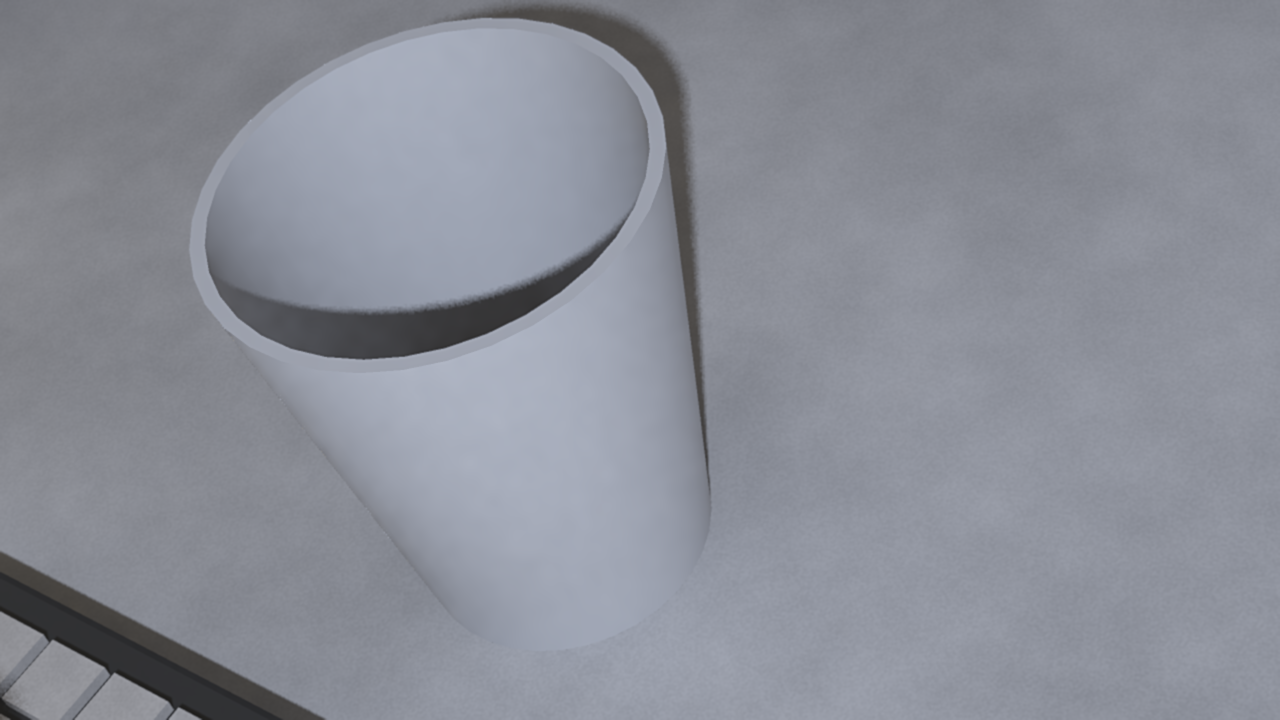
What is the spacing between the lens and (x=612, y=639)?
18.74 inches

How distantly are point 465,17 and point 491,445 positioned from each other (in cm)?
23.7

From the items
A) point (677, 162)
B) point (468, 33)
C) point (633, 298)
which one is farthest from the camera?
point (677, 162)

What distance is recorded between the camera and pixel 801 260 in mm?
535

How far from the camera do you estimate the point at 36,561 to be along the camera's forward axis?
0.527 meters

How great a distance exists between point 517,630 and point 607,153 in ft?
0.326

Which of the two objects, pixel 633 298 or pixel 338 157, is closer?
pixel 633 298

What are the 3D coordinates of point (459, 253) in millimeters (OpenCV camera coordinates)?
(-38, -22, 483)

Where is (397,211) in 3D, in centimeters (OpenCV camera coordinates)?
(-5.0, -3.0, 47.2)

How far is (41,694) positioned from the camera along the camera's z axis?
479mm

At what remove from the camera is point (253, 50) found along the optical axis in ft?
2.081

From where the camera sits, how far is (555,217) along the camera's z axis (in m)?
0.475

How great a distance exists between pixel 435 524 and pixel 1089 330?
155 mm

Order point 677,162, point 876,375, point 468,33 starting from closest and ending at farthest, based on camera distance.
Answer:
point 468,33
point 876,375
point 677,162

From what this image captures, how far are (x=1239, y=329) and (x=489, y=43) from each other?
172 millimetres

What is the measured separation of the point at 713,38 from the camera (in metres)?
0.593

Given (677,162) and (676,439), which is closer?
(676,439)

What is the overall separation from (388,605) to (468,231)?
3.27 inches

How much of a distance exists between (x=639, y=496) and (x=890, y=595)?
5.9 cm

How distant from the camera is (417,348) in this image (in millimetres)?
490

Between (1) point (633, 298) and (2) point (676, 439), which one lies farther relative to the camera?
(2) point (676, 439)

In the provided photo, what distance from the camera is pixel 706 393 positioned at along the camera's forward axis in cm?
51.4

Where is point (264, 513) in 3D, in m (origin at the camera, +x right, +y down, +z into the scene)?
(-0.085, 0.035, 0.521)
